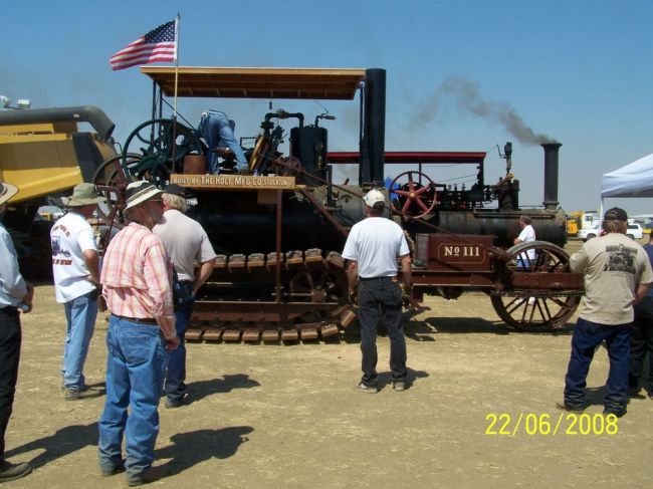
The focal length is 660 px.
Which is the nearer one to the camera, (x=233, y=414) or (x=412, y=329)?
(x=233, y=414)

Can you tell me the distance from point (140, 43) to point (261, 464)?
583 cm

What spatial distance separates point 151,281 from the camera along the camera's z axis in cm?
357

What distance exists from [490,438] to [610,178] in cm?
468

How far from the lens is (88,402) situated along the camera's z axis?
5234 millimetres

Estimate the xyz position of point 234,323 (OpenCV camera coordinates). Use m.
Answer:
(-1.08, 0.94, 7.77)

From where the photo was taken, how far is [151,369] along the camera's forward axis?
363 centimetres

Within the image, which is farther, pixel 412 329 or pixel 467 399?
pixel 412 329

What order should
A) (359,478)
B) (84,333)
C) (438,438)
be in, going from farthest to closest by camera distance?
(84,333) → (438,438) → (359,478)

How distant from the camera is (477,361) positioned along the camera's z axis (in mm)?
6777

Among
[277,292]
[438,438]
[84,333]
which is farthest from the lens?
[277,292]

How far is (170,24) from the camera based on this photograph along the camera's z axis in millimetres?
8016

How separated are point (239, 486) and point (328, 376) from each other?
99.1 inches

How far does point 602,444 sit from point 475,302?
6.86m

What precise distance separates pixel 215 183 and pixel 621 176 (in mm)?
4786

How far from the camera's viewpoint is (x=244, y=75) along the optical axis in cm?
839

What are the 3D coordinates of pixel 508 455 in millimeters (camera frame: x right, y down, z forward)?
(1158, 1340, 4188)

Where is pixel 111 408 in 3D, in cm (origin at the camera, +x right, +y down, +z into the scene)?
(-122, 93, 373)

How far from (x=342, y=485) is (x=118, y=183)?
5.55m

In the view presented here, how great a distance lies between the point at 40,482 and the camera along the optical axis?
3.75 meters

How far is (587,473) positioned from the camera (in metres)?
3.92

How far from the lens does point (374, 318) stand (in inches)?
220

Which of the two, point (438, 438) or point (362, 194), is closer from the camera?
point (438, 438)
